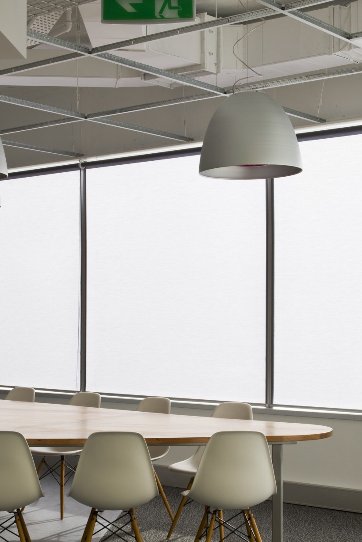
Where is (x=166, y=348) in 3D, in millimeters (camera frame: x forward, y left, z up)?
(7237, 157, -825)

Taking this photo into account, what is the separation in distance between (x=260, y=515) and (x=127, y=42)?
390 centimetres

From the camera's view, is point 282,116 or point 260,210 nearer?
point 282,116

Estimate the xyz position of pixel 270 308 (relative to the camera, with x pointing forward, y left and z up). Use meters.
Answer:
(6.67, -0.86, -0.37)

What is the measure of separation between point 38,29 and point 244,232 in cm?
265

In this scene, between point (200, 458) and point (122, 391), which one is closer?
point (200, 458)

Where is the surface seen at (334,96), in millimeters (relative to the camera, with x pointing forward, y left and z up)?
(6397, -1385, 1566)

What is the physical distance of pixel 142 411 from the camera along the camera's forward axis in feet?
19.0

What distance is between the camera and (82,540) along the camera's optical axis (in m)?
4.26

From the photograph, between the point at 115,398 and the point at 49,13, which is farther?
the point at 115,398

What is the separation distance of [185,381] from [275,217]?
192cm

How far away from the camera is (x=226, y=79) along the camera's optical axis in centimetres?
645

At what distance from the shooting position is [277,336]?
6.67m

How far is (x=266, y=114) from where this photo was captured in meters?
3.99

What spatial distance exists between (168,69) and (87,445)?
12.2ft

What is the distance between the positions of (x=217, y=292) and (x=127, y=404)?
1.56 metres

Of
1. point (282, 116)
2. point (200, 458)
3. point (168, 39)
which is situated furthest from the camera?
point (168, 39)

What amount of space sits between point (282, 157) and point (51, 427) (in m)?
2.33

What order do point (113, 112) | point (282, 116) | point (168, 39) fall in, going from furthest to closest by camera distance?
point (113, 112)
point (168, 39)
point (282, 116)

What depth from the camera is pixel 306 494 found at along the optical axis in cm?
616

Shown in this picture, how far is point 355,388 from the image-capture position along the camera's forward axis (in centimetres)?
624

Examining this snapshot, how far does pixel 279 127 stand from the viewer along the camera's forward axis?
3.98 m

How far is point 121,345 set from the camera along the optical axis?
751 centimetres
